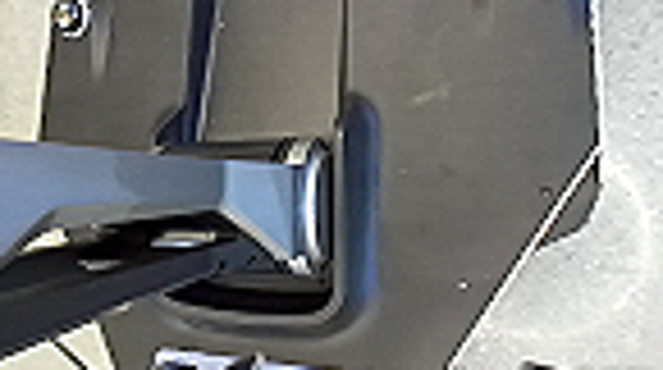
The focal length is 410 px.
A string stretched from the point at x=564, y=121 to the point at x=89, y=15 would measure 55.5 cm.
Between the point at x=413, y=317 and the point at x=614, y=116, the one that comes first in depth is the point at x=413, y=317.
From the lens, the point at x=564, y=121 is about 35.5 cm away.
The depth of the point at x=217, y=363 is 42.7 cm.
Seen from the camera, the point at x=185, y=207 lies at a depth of 22.7 cm.
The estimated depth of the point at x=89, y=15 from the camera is 52.0 cm.
